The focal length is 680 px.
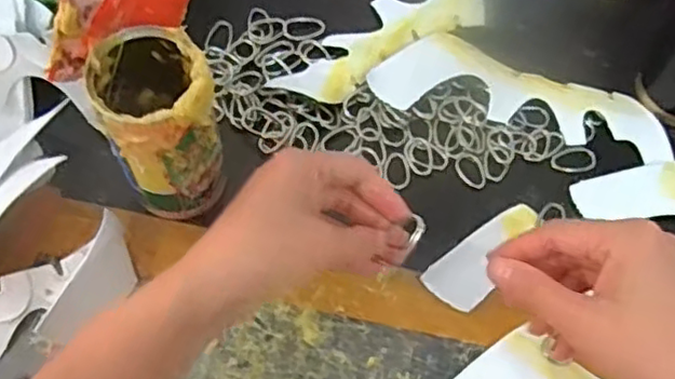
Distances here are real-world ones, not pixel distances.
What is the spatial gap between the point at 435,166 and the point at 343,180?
0.14 m

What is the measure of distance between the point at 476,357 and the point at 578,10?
327 millimetres

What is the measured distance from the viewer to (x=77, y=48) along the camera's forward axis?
37.7 cm

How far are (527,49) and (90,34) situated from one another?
386mm

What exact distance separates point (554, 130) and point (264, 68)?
22.5 centimetres

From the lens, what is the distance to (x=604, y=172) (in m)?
0.50

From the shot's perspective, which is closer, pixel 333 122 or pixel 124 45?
pixel 124 45

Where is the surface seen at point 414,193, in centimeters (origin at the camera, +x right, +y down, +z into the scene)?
(5.5, 0.4, 48.5)

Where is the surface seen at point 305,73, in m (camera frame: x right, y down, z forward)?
(-0.024, -0.085, 0.516)

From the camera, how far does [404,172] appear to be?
0.49 metres

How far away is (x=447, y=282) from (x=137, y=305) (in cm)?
21.8

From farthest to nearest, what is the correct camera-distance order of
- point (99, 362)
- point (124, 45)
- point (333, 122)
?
point (333, 122), point (124, 45), point (99, 362)

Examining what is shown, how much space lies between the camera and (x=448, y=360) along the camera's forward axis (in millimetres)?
427

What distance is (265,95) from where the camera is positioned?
0.51 m

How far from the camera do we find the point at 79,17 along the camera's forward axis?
0.36 m

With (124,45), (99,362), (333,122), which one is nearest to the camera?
(99,362)

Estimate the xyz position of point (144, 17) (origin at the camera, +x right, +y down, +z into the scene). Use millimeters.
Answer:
(-110, -97, 396)

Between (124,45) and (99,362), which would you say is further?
(124,45)

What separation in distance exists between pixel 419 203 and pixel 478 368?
0.403 ft

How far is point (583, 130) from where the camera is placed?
515 millimetres

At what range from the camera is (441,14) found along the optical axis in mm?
560

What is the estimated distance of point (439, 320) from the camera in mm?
440
